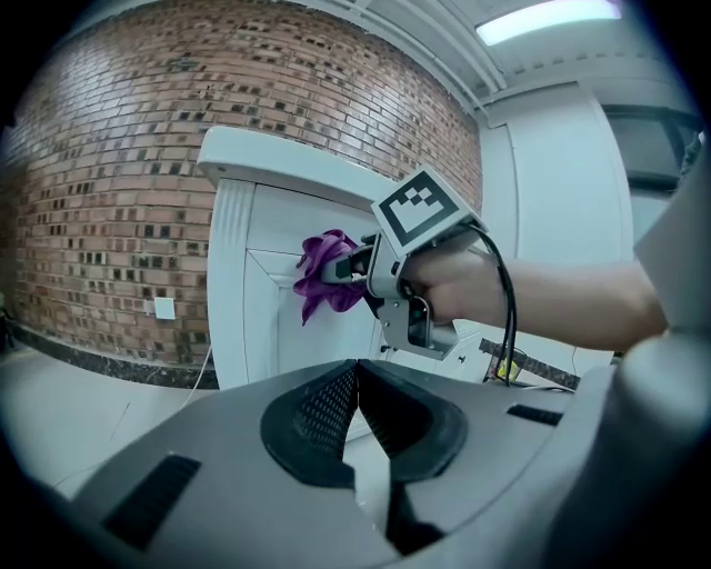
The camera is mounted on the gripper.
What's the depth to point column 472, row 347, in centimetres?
roughly 64 centimetres
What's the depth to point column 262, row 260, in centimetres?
roughly 21 centimetres
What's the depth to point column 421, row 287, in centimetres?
roughly 15 centimetres
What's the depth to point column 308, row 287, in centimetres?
roughly 22 centimetres
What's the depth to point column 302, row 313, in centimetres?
roughly 25 centimetres
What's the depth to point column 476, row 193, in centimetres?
roughly 129 centimetres
